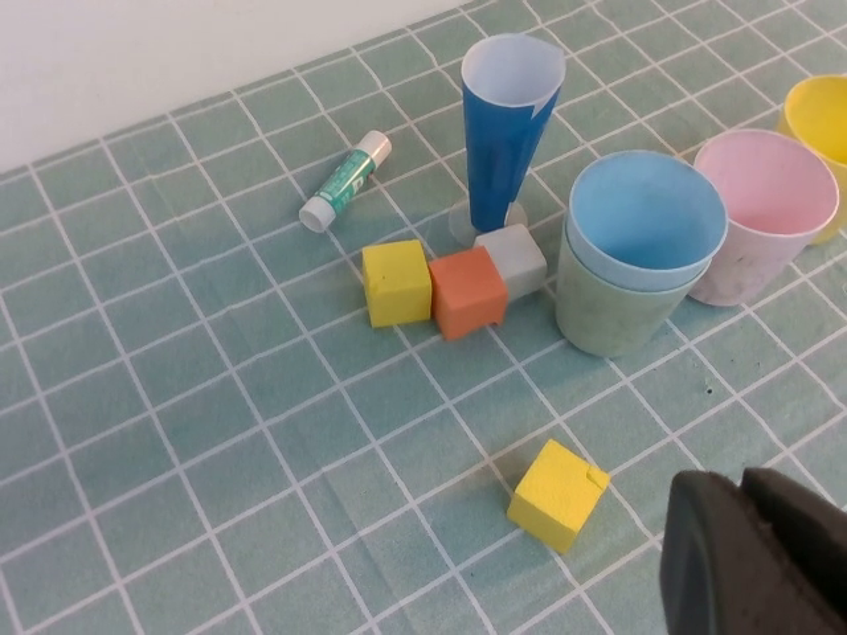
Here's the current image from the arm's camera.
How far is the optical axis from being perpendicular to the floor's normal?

57°

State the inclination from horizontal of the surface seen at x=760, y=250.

78°

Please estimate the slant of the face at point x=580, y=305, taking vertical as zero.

8°

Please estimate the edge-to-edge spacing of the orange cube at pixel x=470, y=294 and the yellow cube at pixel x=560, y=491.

8.7 cm

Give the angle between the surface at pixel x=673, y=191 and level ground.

86°

